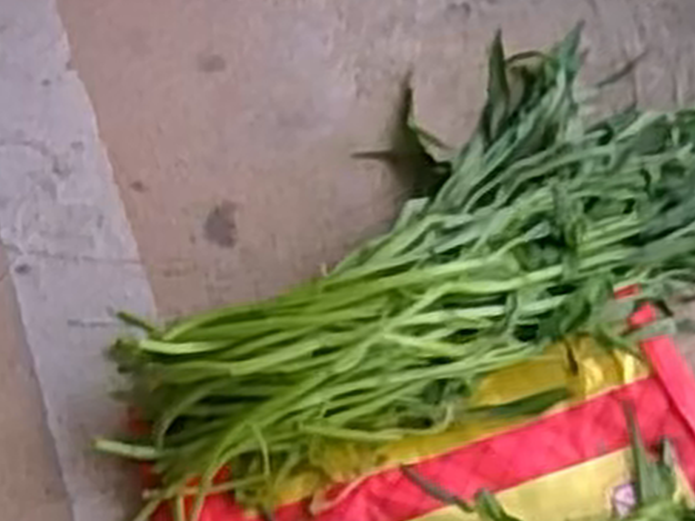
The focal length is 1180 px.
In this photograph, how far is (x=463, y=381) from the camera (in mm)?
938

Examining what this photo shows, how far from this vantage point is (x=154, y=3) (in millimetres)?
1145

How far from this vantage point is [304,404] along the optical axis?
2.792 ft

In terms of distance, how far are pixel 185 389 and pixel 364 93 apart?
37.7 cm

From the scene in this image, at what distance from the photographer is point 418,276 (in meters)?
0.86

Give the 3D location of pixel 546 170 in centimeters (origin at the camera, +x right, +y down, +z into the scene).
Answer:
(16.8, -7.7, 101.7)

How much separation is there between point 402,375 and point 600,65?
41.1 centimetres

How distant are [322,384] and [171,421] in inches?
4.72

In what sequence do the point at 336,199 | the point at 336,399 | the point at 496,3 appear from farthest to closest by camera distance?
1. the point at 496,3
2. the point at 336,199
3. the point at 336,399

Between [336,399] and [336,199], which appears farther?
[336,199]

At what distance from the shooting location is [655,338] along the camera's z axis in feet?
3.18

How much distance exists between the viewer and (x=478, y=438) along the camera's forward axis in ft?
3.06

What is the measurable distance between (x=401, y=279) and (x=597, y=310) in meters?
0.19

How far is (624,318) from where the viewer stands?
3.180 ft

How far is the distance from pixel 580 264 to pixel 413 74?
0.27 m

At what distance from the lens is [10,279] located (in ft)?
3.25

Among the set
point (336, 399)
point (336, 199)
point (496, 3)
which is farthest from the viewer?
point (496, 3)

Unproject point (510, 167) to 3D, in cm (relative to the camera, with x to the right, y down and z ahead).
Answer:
(13.9, -8.1, 102.1)

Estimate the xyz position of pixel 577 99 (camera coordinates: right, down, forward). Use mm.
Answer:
(210, -149, 1100)

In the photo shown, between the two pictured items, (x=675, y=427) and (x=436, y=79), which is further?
(x=436, y=79)

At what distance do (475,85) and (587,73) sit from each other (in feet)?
0.35

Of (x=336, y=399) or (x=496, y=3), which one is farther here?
(x=496, y=3)

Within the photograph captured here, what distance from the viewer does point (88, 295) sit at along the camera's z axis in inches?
38.94
